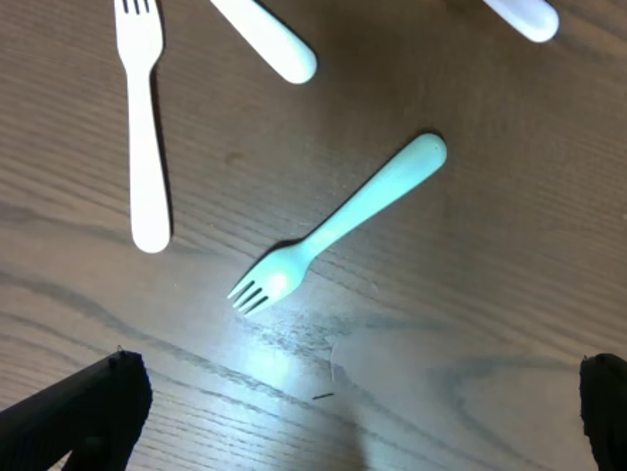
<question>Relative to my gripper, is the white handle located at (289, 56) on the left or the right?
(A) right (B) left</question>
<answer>B</answer>
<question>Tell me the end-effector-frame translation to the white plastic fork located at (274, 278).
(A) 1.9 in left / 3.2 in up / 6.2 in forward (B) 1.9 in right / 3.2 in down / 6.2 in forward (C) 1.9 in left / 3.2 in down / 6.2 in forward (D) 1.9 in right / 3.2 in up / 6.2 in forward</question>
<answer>C</answer>
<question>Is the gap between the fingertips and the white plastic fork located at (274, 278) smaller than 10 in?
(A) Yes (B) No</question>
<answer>A</answer>
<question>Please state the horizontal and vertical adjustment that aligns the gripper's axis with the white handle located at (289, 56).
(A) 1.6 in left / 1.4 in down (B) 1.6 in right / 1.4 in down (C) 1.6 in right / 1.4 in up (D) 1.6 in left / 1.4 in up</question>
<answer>D</answer>
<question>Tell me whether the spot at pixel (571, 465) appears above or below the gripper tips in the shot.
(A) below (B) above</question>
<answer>A</answer>
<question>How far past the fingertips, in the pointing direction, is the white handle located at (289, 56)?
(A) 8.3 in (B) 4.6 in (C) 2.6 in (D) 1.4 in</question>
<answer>A</answer>
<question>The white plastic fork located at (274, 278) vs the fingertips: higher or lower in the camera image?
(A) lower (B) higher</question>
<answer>B</answer>
